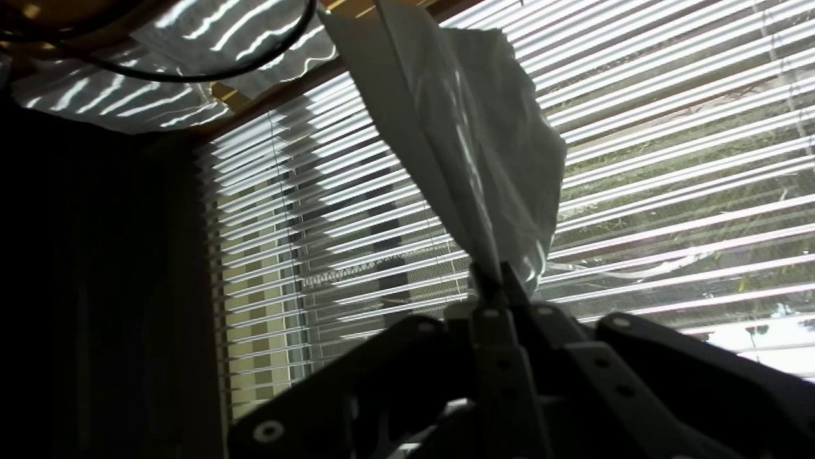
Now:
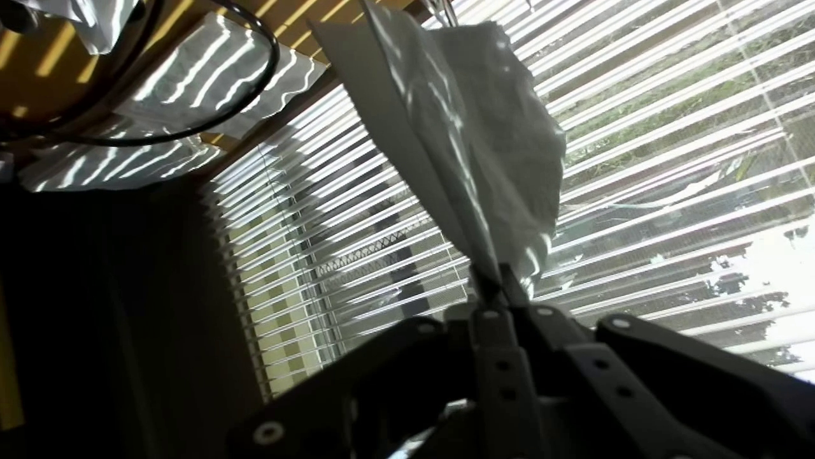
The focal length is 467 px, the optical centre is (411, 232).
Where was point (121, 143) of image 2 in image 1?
[129, 73]
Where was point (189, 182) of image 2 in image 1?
[188, 141]
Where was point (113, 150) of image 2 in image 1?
[119, 79]
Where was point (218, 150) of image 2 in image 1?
[226, 108]
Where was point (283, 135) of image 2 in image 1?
[296, 105]
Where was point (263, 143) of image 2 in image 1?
[274, 110]
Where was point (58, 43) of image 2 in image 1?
out of view
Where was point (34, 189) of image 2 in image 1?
[25, 103]
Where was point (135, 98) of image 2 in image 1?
[156, 24]
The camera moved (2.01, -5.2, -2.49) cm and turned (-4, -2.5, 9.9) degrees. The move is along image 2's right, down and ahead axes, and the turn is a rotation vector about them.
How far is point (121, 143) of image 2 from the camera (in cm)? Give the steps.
Same point in image 1: (129, 73)
Lens distortion: small
With the camera's turn undone = (129, 73) rotated by (4, 2.5, -9.9) degrees = (125, 90)
Shift in y = 90 - 143 = -53 px
Pixels from centre = 90 - 232 = -142 px
Depth = (focal length * move down - pixels from centre * move ahead) / shift = (467 * (-5.2) - (-142) * (-2.49)) / (-53) = (-2428.4 - 353.58) / (-53) = -2781.98 / (-53) = 52.5 cm
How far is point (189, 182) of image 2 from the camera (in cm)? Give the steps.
Same point in image 1: (188, 141)
Lens distortion: small
With the camera's turn undone = (188, 141) rotated by (4, 2.5, -9.9) degrees = (195, 147)
Shift in y = 147 - 182 = -35 px
Pixels from centre = 147 - 232 = -85 px
Depth = (focal length * move down - pixels from centre * move ahead) / shift = (467 * (-5.2) - (-85) * (-2.49)) / (-35) = (-2428.4 - 211.65) / (-35) = -2640.05 / (-35) = 75.4 cm
